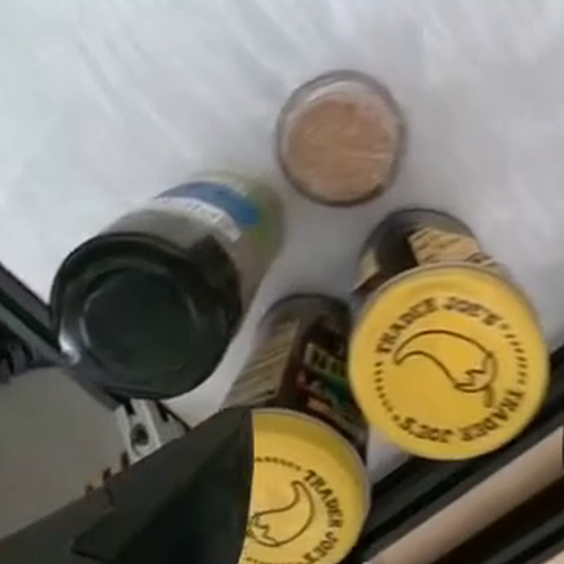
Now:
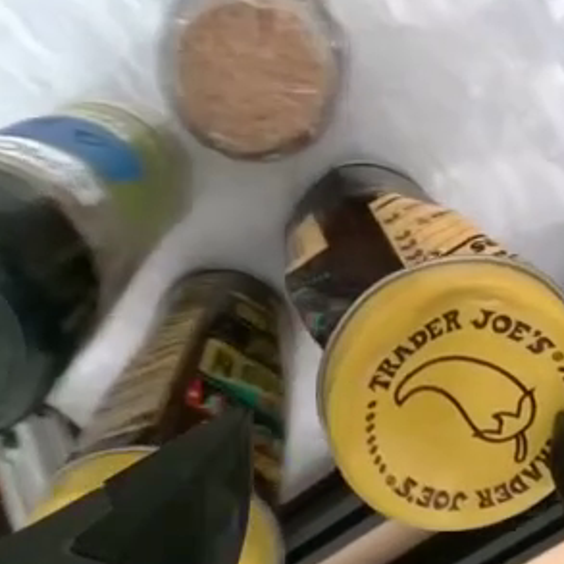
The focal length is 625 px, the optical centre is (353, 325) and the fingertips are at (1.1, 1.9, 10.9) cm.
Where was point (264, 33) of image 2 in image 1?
[349, 119]
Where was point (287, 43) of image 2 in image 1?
[365, 124]
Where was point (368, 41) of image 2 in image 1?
[419, 113]
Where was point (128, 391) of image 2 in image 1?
[251, 379]
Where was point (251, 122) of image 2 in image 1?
[339, 179]
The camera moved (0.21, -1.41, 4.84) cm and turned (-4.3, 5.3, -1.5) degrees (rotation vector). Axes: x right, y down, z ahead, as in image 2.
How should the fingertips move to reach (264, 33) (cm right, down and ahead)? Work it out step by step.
Match in image 1: (349, 119)
Lens distortion: small
Corrected for the turn = (349, 119) rotated by (4.3, -5.3, 1.5) degrees = (296, 64)
Parallax in x = 296 - 264 = 32 px
Pixels from centre = 296 - 353 = -57 px
Depth = (focal length · move right - pixels from centre · move ahead) / parallax = (625 · 0.21 - (-57) · 4.84) / 32 = (131.25 - (-275.88)) / 32 = 407.13 / 32 = 12.7 cm
Right of the camera = (x - centre x) · depth / focal length = (264 - 353) · 12.7 / 625 = -1.8 cm
Down from the camera = (y - centre y) · depth / focal length = (33 - 325) · 12.7 / 625 = -5.9 cm
Offset = (right, down, depth) - fingertips = (-1.8, -5.9, 12.7) - (1.1, 1.9, 10.9) = (-2.9, -7.8, 1.8) cm
Would the fingertips close on that exact spot? no
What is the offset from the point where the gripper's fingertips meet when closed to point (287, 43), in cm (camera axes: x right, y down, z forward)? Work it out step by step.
Match in image 1: (365, 124)
Lens distortion: small
Corrected for the turn = (365, 124) rotated by (4.3, -5.3, 1.5) degrees = (313, 70)
Parallax in y = 70 - 43 = 27 px
Pixels from centre = 70 - 325 = -255 px
Depth = (focal length · move down - pixels from centre · move ahead) / parallax = (625 · (-1.41) - (-255) · 4.84) / 27 = (-881.25 - (-1234.2)) / 27 = 352.95 / 27 = 13.1 cm
Right of the camera = (x - centre x) · depth / focal length = (287 - 353) · 13.1 / 625 = -1.4 cm
Down from the camera = (y - centre y) · depth / focal length = (43 - 325) · 13.1 / 625 = -5.9 cm
Offset = (right, down, depth) - fingertips = (-1.4, -5.9, 13.1) - (1.1, 1.9, 10.9) = (-2.5, -7.8, 2.2) cm
Would the fingertips close on that exact spot? no
